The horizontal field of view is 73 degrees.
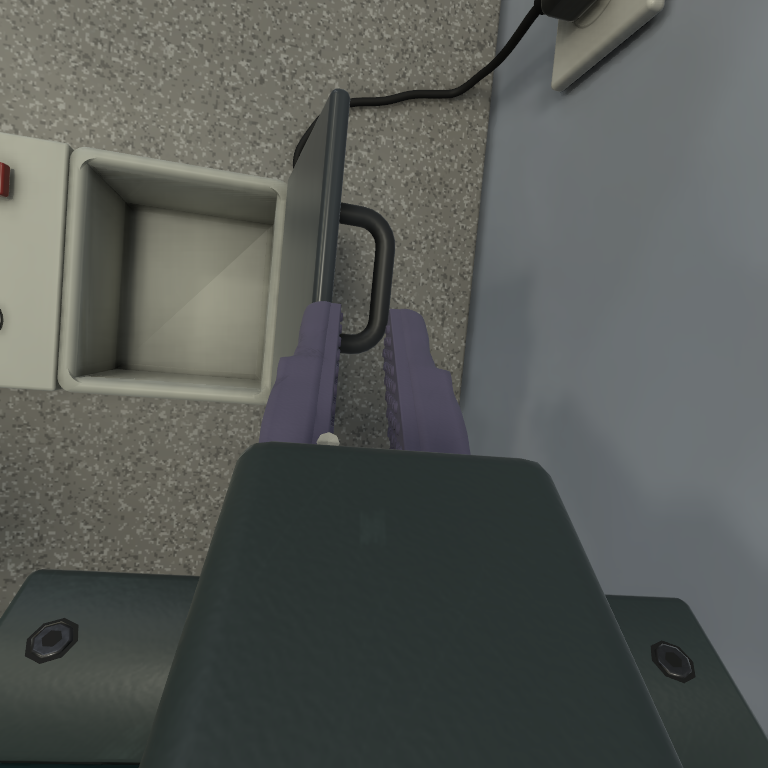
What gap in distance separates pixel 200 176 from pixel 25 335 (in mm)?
125

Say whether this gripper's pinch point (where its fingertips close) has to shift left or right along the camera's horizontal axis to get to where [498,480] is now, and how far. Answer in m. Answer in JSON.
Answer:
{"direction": "right", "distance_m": 0.018}

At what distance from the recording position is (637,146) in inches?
9.82

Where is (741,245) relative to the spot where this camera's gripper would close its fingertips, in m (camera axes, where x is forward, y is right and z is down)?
(0.023, 0.138, -0.033)

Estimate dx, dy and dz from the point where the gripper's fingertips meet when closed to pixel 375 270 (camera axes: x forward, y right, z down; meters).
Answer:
(0.038, 0.003, -0.027)

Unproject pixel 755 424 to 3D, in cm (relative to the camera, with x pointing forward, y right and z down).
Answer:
(18.0, 12.9, 1.4)

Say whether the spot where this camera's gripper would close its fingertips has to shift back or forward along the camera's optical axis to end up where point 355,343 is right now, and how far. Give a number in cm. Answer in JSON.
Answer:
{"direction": "forward", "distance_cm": 3.5}

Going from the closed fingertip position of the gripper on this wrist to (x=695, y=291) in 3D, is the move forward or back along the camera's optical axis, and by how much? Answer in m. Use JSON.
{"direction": "forward", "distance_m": 0.042}

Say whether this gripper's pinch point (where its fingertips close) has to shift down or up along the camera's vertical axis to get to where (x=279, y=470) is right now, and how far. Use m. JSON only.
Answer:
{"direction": "down", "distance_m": 0.025}

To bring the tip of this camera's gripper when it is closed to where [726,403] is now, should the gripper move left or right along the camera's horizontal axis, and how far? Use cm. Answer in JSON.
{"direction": "right", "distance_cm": 13.3}

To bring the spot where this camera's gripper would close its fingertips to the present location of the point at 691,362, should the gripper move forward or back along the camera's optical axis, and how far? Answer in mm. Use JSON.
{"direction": "forward", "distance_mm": 41}

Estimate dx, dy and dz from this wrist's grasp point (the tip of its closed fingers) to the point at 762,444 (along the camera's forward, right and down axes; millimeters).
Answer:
(10, 136, 38)

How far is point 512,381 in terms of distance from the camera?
13.91 inches

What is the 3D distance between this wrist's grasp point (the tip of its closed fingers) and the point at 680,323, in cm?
13.9

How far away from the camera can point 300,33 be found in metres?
0.379

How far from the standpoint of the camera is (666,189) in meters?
0.229

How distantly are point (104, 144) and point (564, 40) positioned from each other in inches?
11.96

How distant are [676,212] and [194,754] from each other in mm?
255

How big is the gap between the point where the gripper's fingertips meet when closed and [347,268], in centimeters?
24.6

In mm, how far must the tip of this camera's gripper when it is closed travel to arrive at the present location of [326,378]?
48
